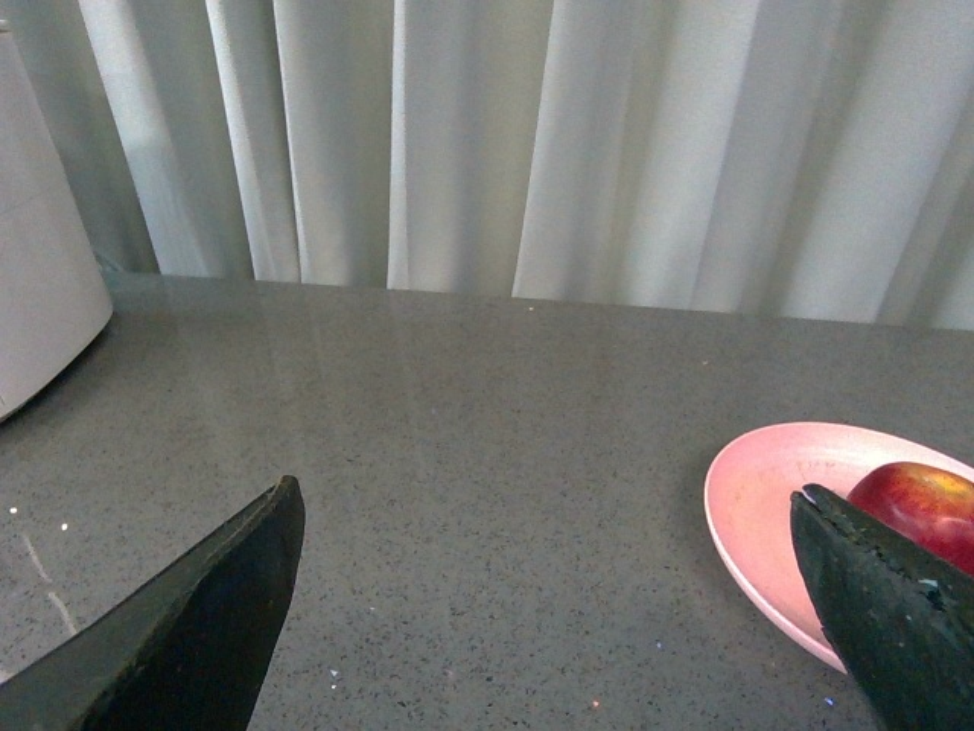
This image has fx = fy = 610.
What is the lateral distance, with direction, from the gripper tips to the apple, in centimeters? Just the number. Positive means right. 24.1
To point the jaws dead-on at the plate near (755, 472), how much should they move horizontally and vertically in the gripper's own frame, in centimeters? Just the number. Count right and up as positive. [19.4, -22.2]
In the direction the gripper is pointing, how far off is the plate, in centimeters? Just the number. 27.9
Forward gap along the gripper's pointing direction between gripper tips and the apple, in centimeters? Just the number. 18.2
